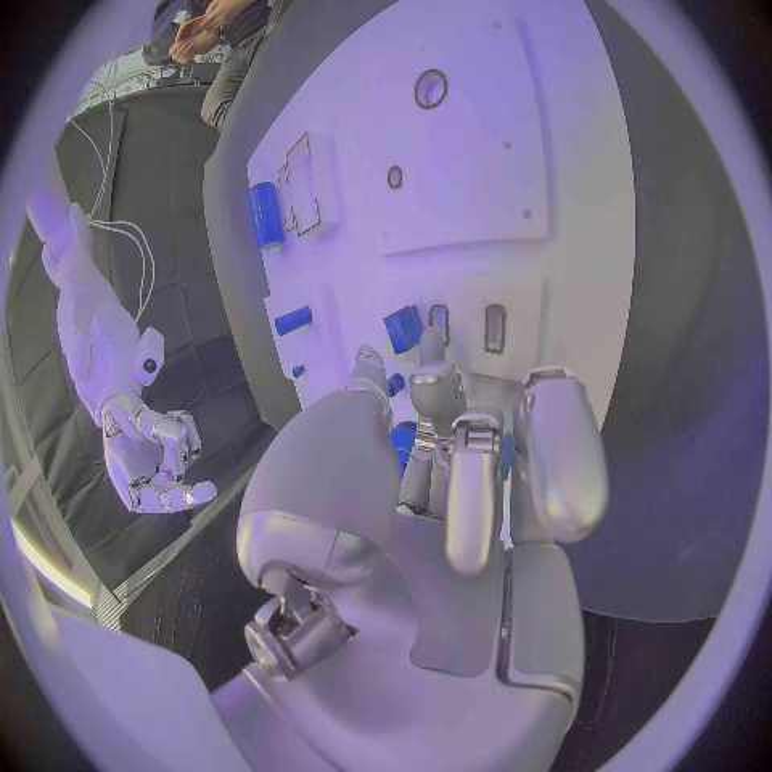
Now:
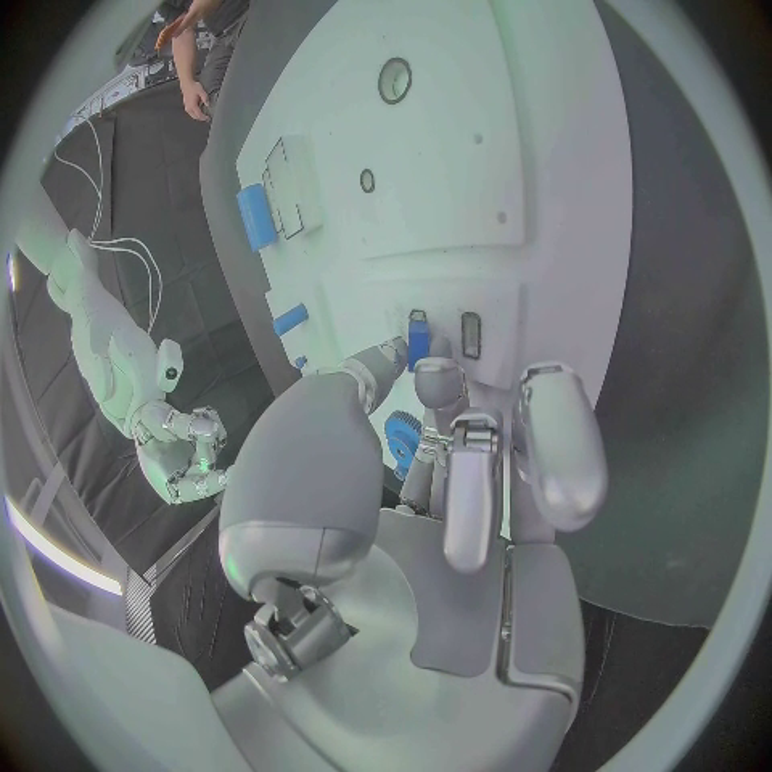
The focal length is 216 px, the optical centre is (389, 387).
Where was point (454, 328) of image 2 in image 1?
[477, 322]
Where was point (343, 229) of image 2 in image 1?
[362, 226]
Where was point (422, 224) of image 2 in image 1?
[449, 219]
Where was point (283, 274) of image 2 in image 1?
[287, 277]
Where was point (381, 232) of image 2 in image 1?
[406, 227]
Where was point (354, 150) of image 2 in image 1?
[383, 149]
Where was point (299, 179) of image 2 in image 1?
[321, 174]
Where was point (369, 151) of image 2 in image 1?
[399, 150]
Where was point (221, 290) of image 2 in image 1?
[212, 303]
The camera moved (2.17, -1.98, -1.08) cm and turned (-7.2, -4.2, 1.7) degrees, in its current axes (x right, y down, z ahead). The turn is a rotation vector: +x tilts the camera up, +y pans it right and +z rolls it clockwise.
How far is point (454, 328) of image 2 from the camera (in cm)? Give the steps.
In image 1: (477, 322)
Lens distortion: too large to triangulate
Estimated depth ~ 12.4 cm
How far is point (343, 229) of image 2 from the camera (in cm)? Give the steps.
In image 1: (362, 226)
Lens distortion: too large to triangulate
Estimated depth ~ 15.0 cm
